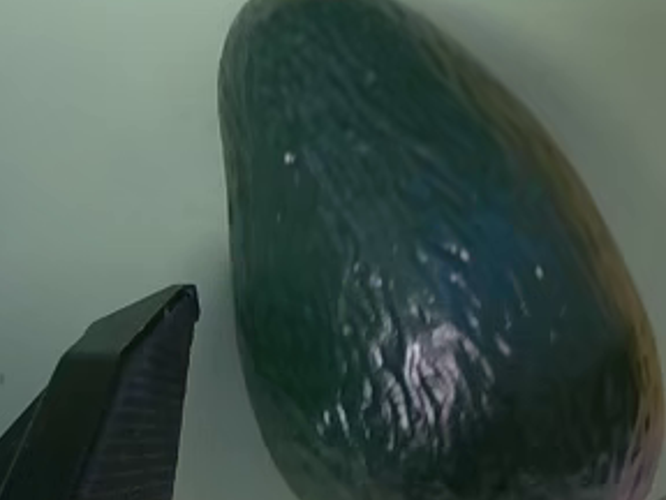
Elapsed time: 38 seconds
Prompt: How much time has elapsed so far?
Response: So far, 38 seconds have elapsed.

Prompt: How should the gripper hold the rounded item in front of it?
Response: Gently, around its widest part, without squeezing hard.

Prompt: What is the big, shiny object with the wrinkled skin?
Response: It looks like a dark green avocado.

Prompt: Is the spot at x=26, y=130 nearer than 8 inches to the camera or not?
Response: Yes.

Prompt: I'm trying to tell which is farther from the camera, the spot at x=246, y=79 or the spot at x=218, y=452. Reply in plain English.
Response: For the spot at x=246, y=79 versus the spot at x=218, y=452, the deeper object is the spot at x=218, y=452.

Prompt: 1.8 inches — is the dark green pear-shaped avocado seen at x=428, y=309 closer than that to the camera?
Response: No.

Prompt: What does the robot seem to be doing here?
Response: The gripper seems to be moving in to pick up the item on the pale surface.

